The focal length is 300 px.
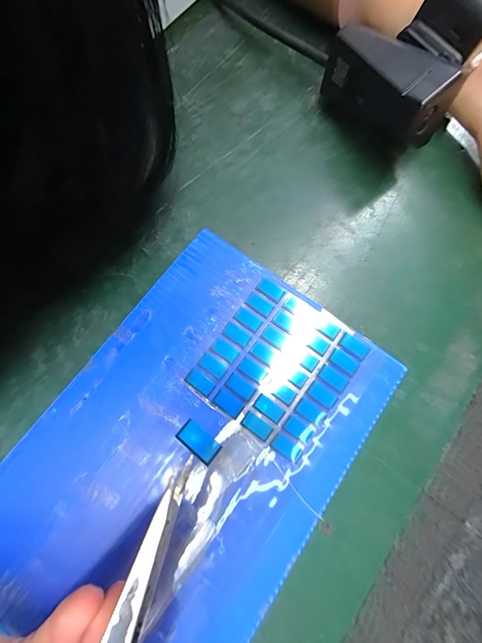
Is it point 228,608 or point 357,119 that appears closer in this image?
point 228,608

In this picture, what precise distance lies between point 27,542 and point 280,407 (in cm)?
12.0

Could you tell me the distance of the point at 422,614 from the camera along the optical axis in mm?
125

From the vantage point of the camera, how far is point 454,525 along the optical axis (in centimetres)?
13.3

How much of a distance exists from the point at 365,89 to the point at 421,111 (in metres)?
0.034

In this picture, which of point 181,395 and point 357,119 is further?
point 357,119

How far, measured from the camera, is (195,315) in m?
0.145

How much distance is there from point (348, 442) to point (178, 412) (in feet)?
0.255

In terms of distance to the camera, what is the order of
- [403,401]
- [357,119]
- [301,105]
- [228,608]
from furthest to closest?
[301,105]
[357,119]
[403,401]
[228,608]

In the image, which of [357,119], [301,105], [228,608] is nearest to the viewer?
[228,608]

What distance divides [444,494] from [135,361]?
0.510ft

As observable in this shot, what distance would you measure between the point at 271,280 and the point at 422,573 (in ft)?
0.478

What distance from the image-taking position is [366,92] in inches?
6.09

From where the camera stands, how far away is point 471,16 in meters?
0.143

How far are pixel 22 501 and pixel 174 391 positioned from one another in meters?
0.078

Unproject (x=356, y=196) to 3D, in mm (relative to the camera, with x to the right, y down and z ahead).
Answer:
(67, -72, 171)

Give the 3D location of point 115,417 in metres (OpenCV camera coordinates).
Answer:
(-0.057, 0.044, 0.135)

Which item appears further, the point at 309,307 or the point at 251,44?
the point at 251,44

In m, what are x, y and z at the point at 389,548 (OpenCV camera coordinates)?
(0.065, 0.100, 0.130)

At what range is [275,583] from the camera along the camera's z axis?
12.1 centimetres

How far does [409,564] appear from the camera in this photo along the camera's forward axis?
129 mm

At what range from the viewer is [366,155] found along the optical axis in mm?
174

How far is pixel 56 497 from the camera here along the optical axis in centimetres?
12.8
